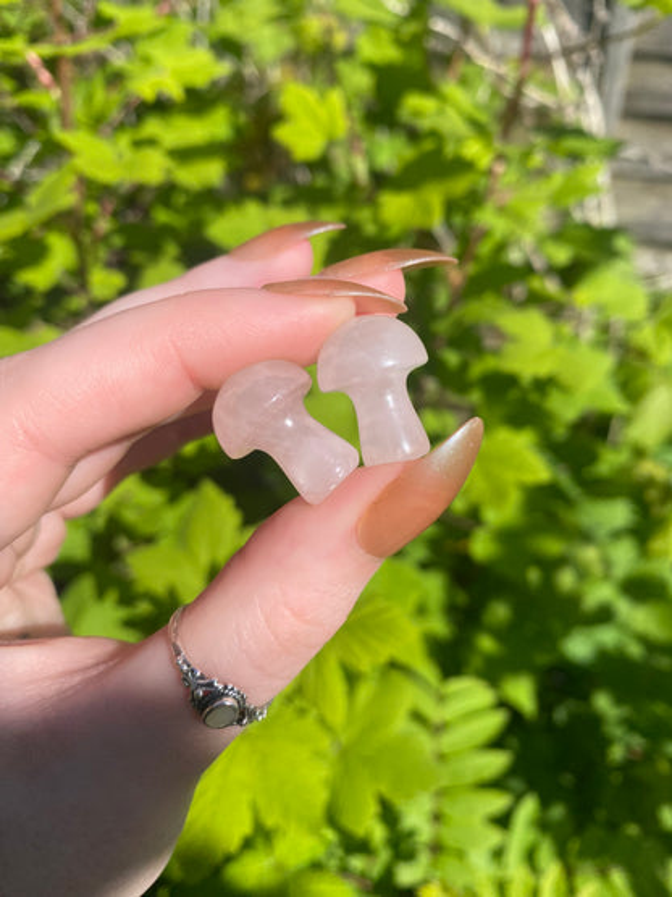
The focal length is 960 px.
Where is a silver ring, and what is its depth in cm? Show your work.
Pixel: (212, 690)
Endpoints: (168, 624), (243, 724)
Size in the image = sqrt((243 - 168)^2 + (724 - 624)^2) = 125 px
Actual size ≈ 1.6 cm
Depth = focal length * actual size / size in the image = 960 * 1.6 / 125 = 12.3 cm
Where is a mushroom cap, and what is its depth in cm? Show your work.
Pixel: (369, 351)
Endpoints: (317, 367), (419, 336)
Size in the image = sqrt((419 - 317)^2 + (367 - 336)^2) = 107 px
Actual size ≈ 1.5 cm
Depth = focal length * actual size / size in the image = 960 * 1.5 / 107 = 13.5 cm
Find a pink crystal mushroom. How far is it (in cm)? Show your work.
Pixel: (377, 383)
Endpoints: (357, 319), (399, 459)
Size in the image = sqrt((399 - 357)^2 + (459 - 319)^2) = 146 px
Actual size ≈ 2.0 cm
Depth = focal length * actual size / size in the image = 960 * 2.0 / 146 = 13.2 cm
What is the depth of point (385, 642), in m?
0.163
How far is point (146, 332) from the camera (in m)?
0.142
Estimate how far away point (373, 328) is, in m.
0.135
